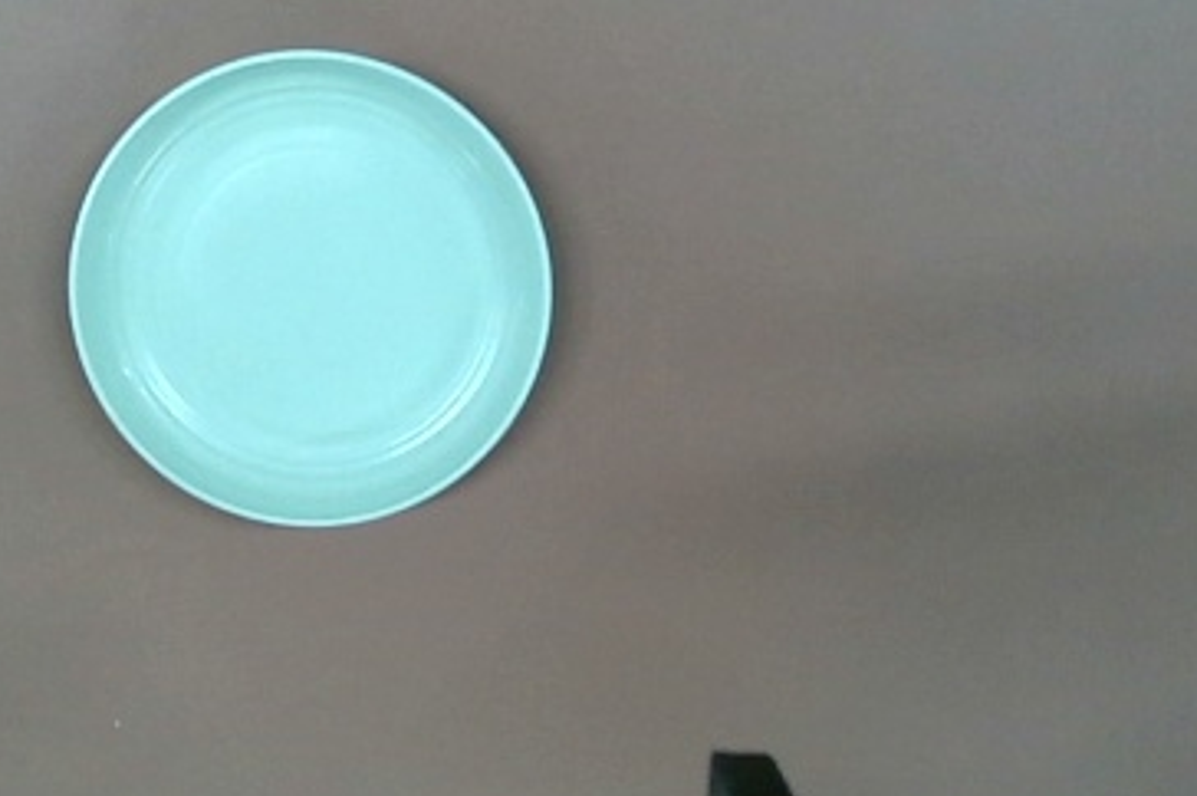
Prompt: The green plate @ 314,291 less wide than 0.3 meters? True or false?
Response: True.

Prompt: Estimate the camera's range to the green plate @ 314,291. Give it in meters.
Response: 0.546

